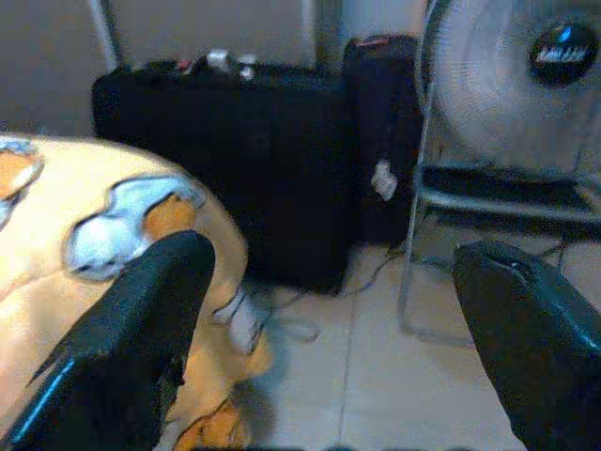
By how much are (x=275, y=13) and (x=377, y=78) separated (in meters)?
0.32

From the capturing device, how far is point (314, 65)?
105.0 centimetres

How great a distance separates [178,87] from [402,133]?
57.2 cm

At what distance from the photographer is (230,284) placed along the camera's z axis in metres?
0.68

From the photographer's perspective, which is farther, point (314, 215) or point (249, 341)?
point (314, 215)

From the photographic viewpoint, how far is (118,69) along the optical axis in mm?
1021

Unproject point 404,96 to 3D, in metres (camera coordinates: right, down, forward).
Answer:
(0.254, -0.325, 0.968)

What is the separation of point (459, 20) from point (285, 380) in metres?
0.82

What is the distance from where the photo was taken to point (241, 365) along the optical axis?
0.73 metres

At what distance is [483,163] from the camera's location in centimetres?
83.1

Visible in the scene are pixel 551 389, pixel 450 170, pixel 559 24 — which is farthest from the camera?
pixel 450 170

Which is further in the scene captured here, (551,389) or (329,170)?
(329,170)

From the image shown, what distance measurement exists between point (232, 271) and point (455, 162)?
0.56 meters

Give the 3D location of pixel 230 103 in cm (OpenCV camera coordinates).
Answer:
(-16.8, -27.7, 87.9)

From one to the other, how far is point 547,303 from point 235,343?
686 millimetres

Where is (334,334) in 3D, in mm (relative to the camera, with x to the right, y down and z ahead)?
(79, 279, 977)

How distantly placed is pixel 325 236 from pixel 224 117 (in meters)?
0.39

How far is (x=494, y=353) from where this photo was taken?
84mm

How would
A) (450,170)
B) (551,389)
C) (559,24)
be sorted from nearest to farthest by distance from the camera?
(551,389) < (559,24) < (450,170)

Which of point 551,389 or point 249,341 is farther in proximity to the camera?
point 249,341

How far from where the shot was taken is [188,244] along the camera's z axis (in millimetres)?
92

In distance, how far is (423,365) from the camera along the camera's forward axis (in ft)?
2.97

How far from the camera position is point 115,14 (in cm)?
107.7
